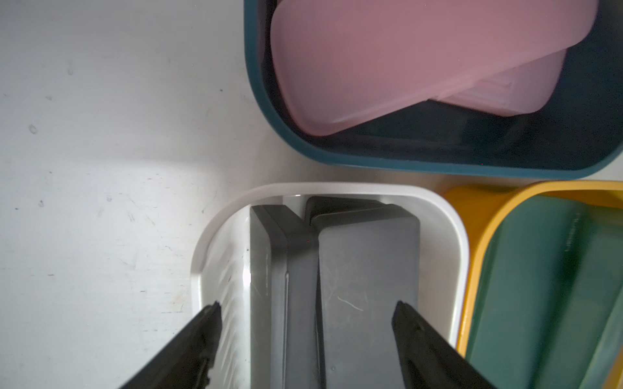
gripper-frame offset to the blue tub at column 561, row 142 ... Right by 0.190 m, up by 0.044 m and forward by 0.098 m
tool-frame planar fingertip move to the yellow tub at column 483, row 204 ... Right by 0.118 m and up by 0.013 m
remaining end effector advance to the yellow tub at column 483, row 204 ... 0.065 m
